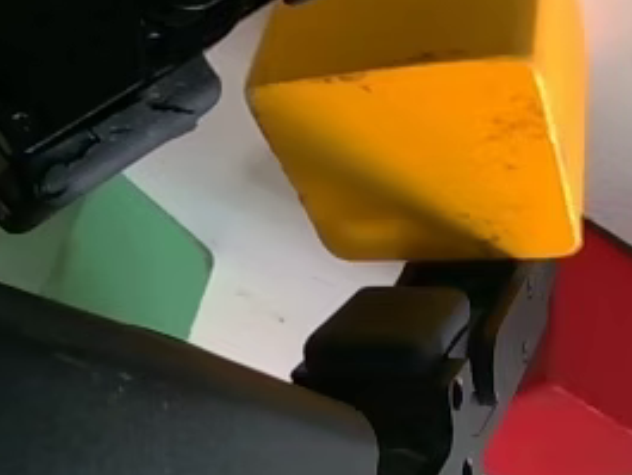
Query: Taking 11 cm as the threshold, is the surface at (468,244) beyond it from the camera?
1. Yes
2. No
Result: 1
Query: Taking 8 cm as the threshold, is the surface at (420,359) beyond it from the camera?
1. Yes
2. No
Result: 1
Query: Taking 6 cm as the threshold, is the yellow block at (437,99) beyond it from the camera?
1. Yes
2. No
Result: 1
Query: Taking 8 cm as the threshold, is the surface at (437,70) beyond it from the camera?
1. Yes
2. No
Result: 1
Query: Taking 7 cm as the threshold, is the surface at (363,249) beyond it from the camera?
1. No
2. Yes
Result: 2
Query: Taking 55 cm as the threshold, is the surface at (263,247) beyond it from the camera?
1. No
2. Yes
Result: 1
